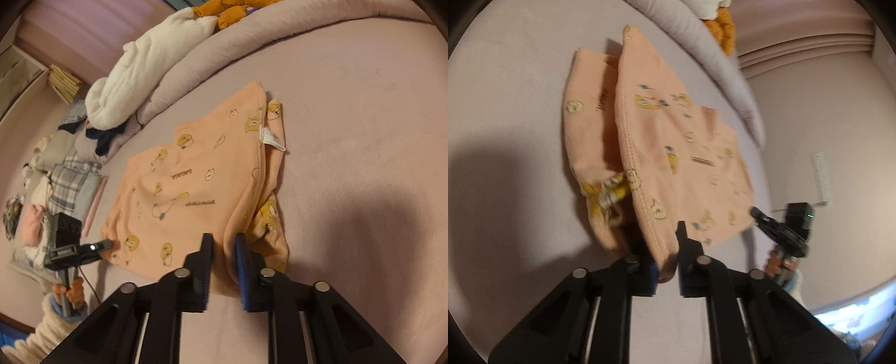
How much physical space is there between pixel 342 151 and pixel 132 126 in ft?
1.861

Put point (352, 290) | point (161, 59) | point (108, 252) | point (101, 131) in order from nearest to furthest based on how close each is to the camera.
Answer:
point (352, 290) → point (108, 252) → point (161, 59) → point (101, 131)

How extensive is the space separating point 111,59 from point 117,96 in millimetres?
729

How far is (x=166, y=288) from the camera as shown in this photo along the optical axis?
62 mm

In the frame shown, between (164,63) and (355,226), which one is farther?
(164,63)

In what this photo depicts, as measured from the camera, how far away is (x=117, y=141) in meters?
0.557

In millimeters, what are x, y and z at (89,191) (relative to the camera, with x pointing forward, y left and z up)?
(466, 442, -26)

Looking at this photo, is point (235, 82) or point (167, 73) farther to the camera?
point (167, 73)

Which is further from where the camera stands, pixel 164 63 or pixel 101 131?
pixel 101 131

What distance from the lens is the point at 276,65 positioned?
19.7 centimetres

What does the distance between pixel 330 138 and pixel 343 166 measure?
0.082 feet

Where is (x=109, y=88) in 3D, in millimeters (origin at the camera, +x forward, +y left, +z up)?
(355, 299, 251)

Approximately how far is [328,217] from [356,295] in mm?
49

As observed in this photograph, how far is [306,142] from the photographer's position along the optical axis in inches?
4.74

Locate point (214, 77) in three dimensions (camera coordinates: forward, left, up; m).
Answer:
(0.319, 0.019, 0.212)

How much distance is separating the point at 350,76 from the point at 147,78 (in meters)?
0.427

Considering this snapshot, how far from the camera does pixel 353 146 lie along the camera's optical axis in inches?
3.71

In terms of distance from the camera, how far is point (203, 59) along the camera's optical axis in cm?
30.1

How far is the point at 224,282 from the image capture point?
104 millimetres

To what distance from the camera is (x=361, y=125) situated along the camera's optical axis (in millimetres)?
94

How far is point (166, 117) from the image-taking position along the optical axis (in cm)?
36.6

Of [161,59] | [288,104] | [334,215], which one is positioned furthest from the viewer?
[161,59]

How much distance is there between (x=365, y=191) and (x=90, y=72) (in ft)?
4.393
